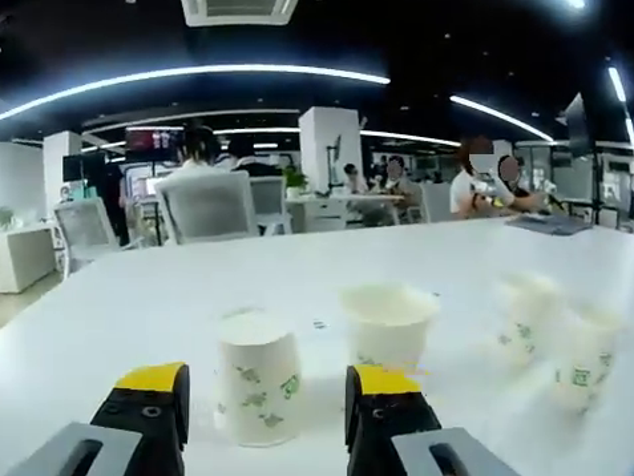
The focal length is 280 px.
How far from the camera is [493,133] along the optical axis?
4.355m

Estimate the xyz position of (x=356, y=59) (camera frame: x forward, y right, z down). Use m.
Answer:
(3.075, 0.594, -2.274)

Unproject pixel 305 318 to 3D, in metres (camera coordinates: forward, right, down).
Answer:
(0.341, -0.013, 0.100)

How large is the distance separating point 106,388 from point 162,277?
354mm

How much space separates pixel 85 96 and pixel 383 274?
4773mm

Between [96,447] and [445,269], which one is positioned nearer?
[96,447]

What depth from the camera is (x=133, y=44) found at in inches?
81.11

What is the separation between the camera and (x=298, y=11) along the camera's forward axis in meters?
2.048

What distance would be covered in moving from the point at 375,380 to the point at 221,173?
1.069 m

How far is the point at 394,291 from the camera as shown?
19.8 centimetres

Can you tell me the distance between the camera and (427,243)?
28.01 inches

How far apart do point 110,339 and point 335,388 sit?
0.873ft

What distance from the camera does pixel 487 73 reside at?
3.011 m

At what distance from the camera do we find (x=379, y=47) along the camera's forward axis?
2.748 m

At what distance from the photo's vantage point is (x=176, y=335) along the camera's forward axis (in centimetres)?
28.8

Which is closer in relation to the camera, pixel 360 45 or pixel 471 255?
pixel 471 255

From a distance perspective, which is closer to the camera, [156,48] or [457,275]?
[457,275]

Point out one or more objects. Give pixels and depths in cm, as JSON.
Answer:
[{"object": "upturned cup", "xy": [257, 378], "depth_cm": 14.3}, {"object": "white table", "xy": [49, 346], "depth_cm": 20.8}, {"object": "open cup", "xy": [388, 323], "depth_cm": 16.9}]
